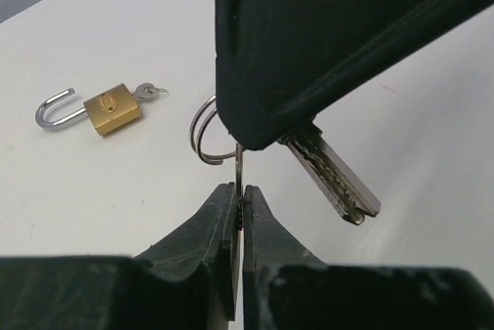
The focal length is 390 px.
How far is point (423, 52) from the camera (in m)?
0.328
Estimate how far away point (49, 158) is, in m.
0.315
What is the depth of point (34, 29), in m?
0.471
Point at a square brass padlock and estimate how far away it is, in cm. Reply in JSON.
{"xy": [111, 110], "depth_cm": 31.8}
